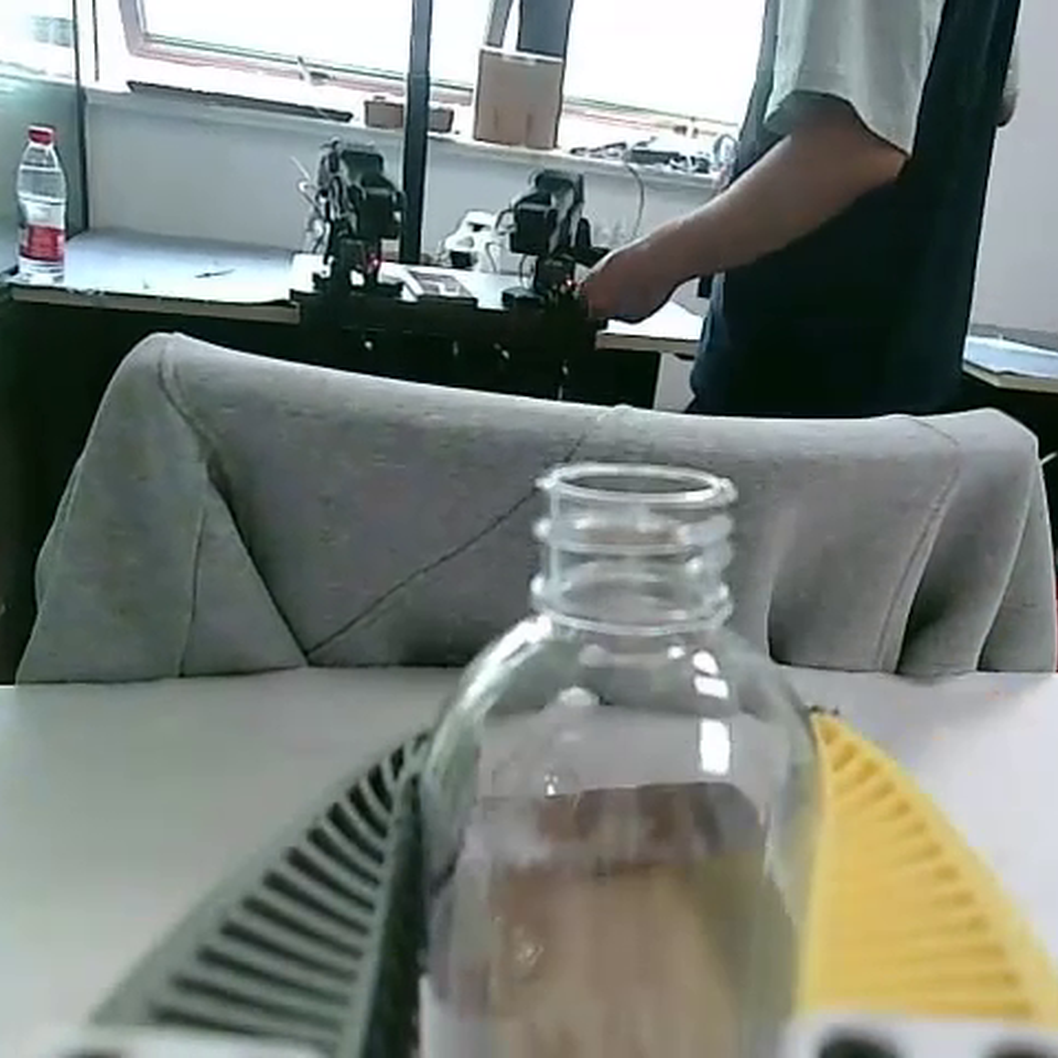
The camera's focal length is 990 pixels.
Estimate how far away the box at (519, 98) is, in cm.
236.7
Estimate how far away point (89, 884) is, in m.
0.42
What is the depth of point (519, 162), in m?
2.48
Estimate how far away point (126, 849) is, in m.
0.44
